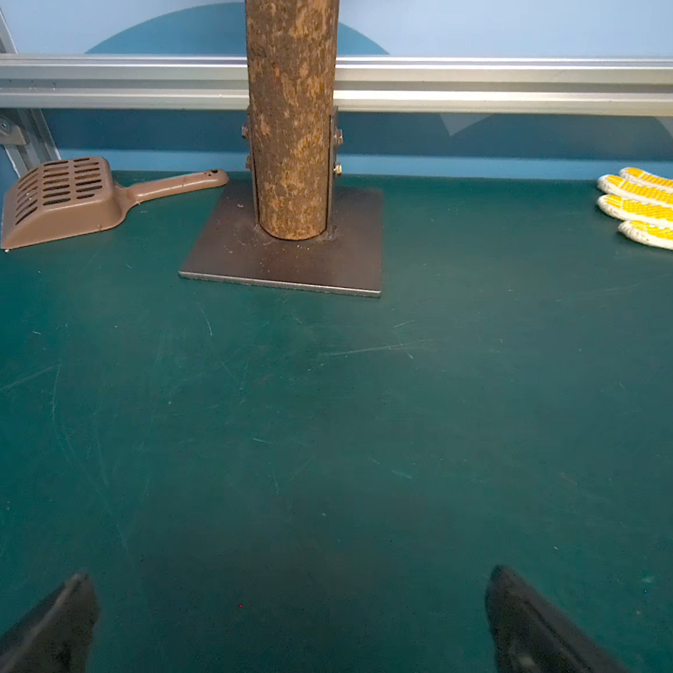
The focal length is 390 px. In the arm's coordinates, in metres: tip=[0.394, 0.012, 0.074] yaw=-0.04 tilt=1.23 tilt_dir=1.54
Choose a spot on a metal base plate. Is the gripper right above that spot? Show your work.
Metal base plate: at (334, 262)
Going straight down, the gripper lands at: (294, 620)
Gap right in the picture ≈ 0.029 m
Gap up in the picture ≈ 0.202 m
Picture right, in the arm's axes = (cos(yaw), sin(yaw)) = (cos(-0.04), sin(-0.04)) = (0.999, -0.040)
Picture up, in the arm's axes = (-sin(yaw), cos(yaw)) = (0.040, 0.999)
Move = gap right · picture right + gap up · picture up = 0.029 · (0.999, -0.040) + 0.202 · (0.040, 0.999) = (0.037, 0.201) m
Target = tip + move = (0.394, 0.012) + (0.037, 0.201) = (0.431, 0.213) m
Length of the move = √(0.037² + 0.201²) = 0.204 m
Lined up (within 0.02 m)? 0.204 ≥ 0.02, so no
